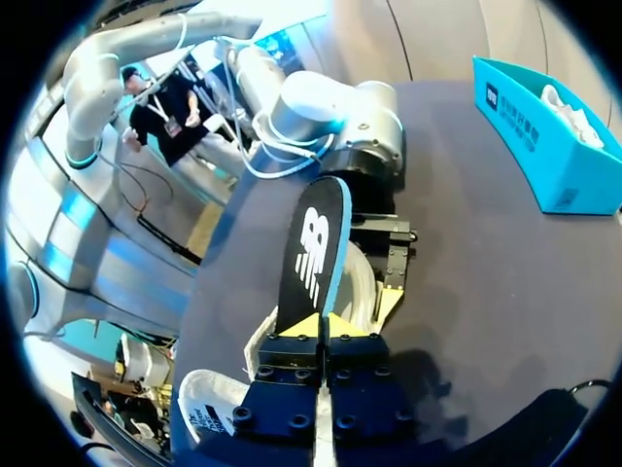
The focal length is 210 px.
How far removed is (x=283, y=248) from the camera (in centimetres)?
31.9

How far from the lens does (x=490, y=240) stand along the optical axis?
0.20 m

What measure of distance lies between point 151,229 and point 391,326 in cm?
123.1

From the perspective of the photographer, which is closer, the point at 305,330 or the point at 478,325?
the point at 305,330

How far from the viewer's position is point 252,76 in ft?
0.99

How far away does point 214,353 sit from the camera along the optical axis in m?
0.26

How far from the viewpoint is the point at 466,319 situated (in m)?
0.17

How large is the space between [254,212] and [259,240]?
82mm

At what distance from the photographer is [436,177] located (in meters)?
0.28

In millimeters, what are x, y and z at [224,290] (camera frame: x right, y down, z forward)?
(-179, 90, 324)

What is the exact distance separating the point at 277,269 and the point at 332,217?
21.1 cm

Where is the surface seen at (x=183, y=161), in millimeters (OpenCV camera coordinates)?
(-898, -489, 999)

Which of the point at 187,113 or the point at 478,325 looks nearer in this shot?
the point at 478,325

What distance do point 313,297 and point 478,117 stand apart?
52.5 centimetres

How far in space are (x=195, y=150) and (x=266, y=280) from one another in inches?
48.26

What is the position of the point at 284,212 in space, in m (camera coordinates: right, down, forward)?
(-0.074, -0.048, 0.362)

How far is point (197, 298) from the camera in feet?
1.12

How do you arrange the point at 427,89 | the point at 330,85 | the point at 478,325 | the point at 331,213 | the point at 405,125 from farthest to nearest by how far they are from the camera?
the point at 427,89
the point at 405,125
the point at 330,85
the point at 478,325
the point at 331,213

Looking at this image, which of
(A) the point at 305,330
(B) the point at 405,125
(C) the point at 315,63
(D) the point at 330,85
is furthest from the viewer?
(C) the point at 315,63

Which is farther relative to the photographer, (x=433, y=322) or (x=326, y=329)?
(x=433, y=322)

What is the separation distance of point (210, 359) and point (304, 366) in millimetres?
300

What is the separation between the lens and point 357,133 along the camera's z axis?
9.30 inches

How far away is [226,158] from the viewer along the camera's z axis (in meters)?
1.18
